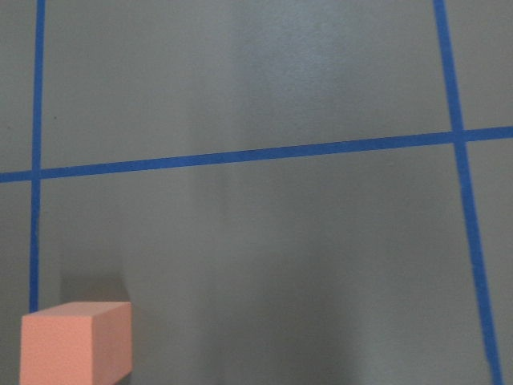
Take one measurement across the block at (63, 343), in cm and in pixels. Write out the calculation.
Actual size ≈ 8.8 cm
Endpoints: (21, 343), (131, 343)
Size in the image = 131 - 21 = 110 px
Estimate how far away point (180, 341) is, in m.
0.327
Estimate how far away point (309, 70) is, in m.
0.339
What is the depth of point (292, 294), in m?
0.318
